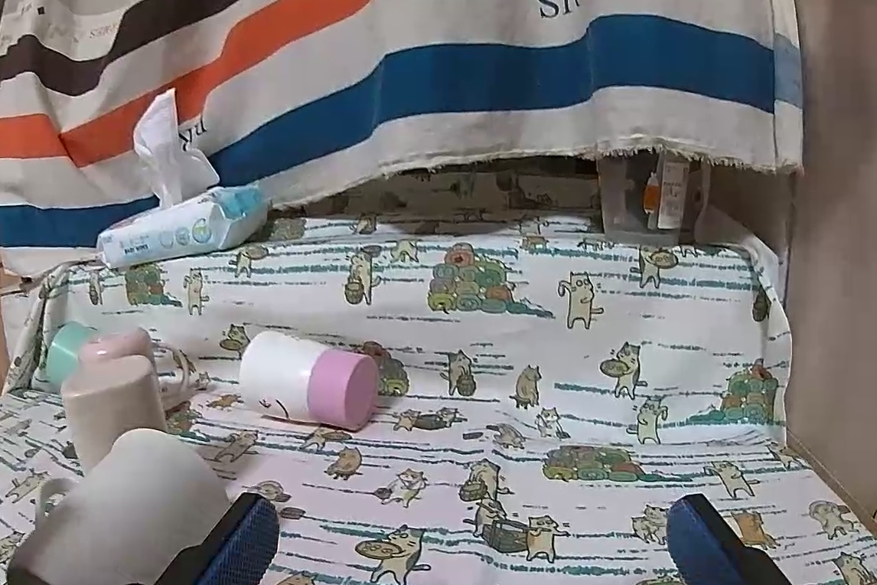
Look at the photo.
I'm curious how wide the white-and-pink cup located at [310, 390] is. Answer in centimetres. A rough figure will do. 7 cm
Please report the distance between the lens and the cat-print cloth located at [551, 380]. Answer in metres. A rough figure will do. 0.45 m
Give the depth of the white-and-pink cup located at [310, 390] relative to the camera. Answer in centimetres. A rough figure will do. 37 cm
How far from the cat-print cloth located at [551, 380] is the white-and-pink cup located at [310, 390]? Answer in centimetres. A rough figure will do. 22 cm
